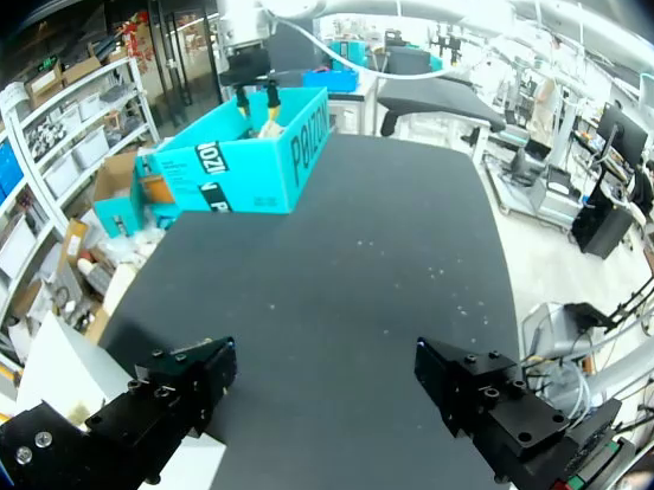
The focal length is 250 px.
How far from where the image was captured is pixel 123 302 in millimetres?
353

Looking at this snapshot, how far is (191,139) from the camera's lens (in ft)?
1.646

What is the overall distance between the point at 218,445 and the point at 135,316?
0.271 metres

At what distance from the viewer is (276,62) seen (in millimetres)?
1341

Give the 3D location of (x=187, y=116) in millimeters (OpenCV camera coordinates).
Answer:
(-1717, -1619, 2466)

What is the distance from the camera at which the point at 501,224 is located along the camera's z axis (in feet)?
4.797

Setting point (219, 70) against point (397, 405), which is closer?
point (397, 405)

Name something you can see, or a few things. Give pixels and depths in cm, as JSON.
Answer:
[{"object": "shoebox", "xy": [252, 160], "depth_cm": 39.1}]

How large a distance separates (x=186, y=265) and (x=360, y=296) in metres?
0.311

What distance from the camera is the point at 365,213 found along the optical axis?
0.464 metres

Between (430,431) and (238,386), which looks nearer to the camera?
(430,431)

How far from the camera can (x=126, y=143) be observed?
148.2 centimetres

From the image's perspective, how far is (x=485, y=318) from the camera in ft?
0.993

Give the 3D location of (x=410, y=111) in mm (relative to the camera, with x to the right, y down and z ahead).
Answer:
(426, -686, 1104)

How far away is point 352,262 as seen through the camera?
38.9cm

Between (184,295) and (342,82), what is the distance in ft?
4.525

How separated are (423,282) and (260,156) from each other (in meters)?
0.325

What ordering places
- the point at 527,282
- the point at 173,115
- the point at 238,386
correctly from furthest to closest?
the point at 173,115 → the point at 527,282 → the point at 238,386
